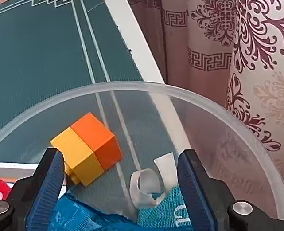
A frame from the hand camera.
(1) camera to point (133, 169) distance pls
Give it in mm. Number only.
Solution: 205
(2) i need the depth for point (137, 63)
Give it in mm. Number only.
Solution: 280
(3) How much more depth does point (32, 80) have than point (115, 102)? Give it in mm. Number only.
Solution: 68
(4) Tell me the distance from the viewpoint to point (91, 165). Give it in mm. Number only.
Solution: 188
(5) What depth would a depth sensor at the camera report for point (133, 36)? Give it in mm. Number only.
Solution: 312
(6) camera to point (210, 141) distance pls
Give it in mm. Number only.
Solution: 197
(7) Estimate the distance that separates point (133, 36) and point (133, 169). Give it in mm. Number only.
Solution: 172
